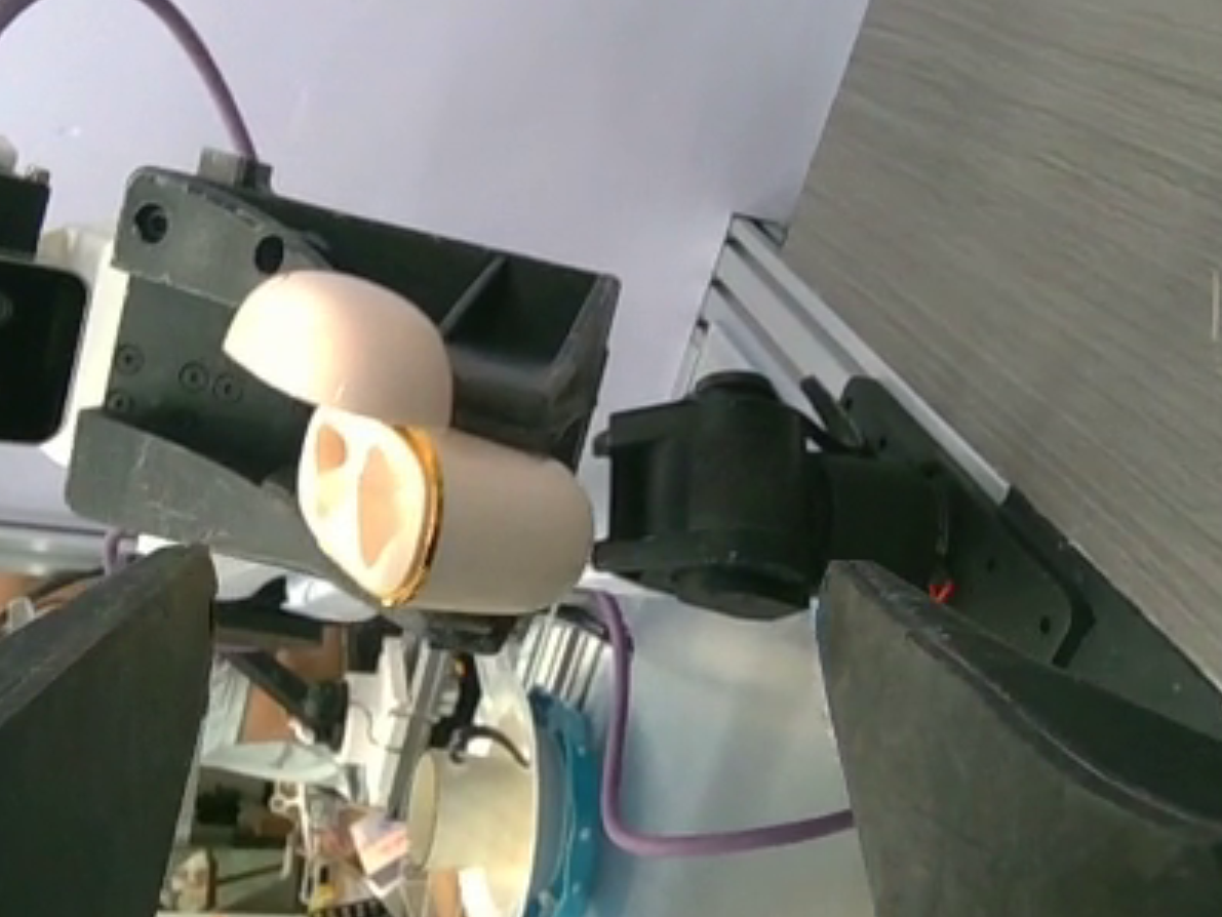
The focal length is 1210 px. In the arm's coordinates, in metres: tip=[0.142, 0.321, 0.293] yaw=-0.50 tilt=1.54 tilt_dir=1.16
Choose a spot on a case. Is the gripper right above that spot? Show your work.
Case: at (469, 512)
Where the gripper would land: right of the picture
Offset right in the picture ≈ 0.000 m
Offset up in the picture ≈ 0.009 m
Picture right, in the arm's axes = (cos(yaw), sin(yaw)) = (cos(-0.50), sin(-0.50)) = (0.878, -0.479)
Picture up, in the arm's axes = (-sin(yaw), cos(yaw)) = (0.479, 0.878)
Move = offset right × picture right + offset up × picture up = 0.000 × (0.878, -0.479) + 0.009 × (0.479, 0.878) = (0.004, 0.008) m
Target = tip + move = (0.142, 0.321) + (0.004, 0.008) = (0.146, 0.329) m
Length of the move = √(0.004² + 0.008²) = 0.009 m
Lined up (within 0.02 m)? 0.009 < 0.02, so yes
